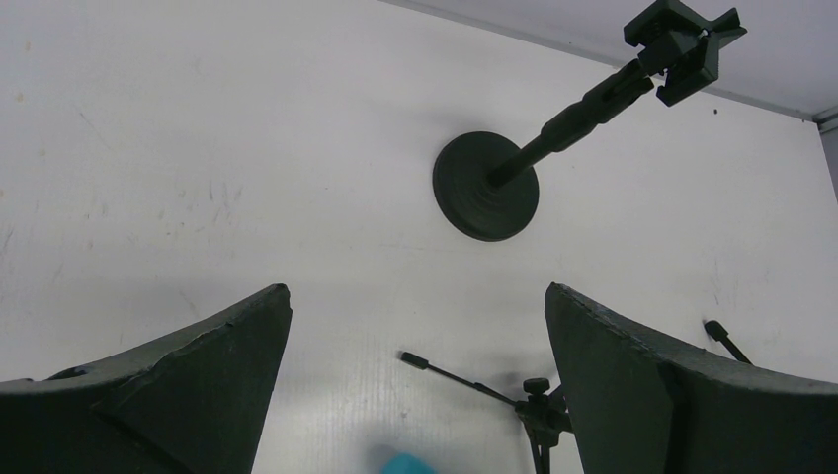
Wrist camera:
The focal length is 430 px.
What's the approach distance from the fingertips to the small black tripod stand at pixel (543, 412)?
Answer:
32 mm
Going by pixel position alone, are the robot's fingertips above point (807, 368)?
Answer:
Yes
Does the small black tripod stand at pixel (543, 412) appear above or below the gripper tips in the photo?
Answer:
Below
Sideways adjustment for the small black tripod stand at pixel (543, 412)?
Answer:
Right by 95 mm
